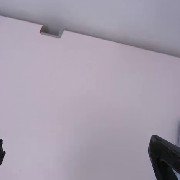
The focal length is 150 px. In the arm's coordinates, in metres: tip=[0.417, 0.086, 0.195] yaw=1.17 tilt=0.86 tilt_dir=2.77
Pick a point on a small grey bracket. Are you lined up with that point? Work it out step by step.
Small grey bracket: pixel (51, 32)
Spot straight below the gripper: (80, 152)
Gap right in the image ≈ -0.077 m
Gap up in the image ≈ 0.322 m
Image right, in the arm's axes = (cos(yaw), sin(yaw)) = (cos(1.17), sin(1.17)) = (0.390, 0.921)
Image up, in the arm's axes = (-sin(yaw), cos(yaw)) = (-0.921, 0.390)
Move = gap right × image right + gap up × image up = -0.077 × (0.390, 0.921) + 0.322 × (-0.921, 0.390) = (-0.327, 0.055) m
Goal = tip + move = (0.417, 0.086) + (-0.327, 0.055) = (0.090, 0.141) m
Distance to move = √((-0.327)² + 0.055²) = 0.332 m
Lined up (within 0.02 m)? 0.332 ≥ 0.02, so no
